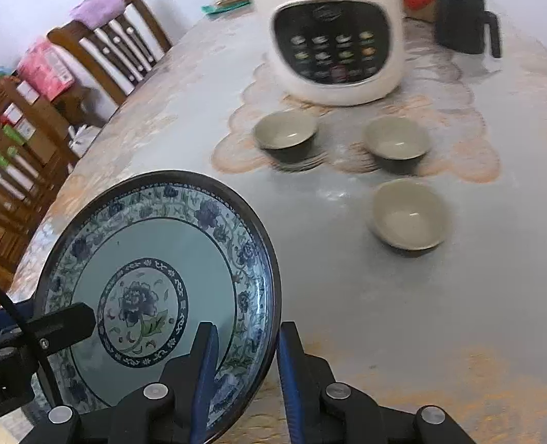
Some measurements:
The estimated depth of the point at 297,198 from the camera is 27 centimeters.
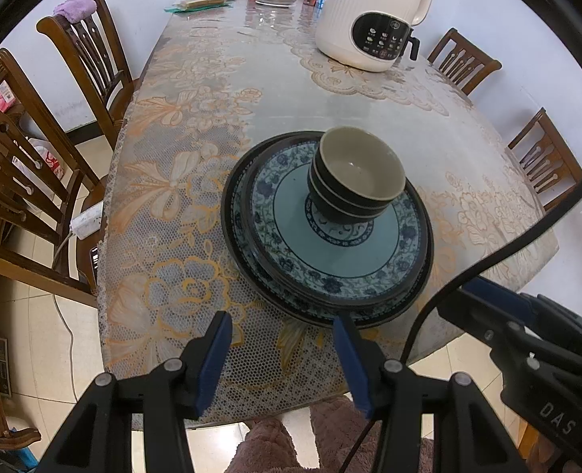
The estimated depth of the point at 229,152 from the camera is 21 centimeters.
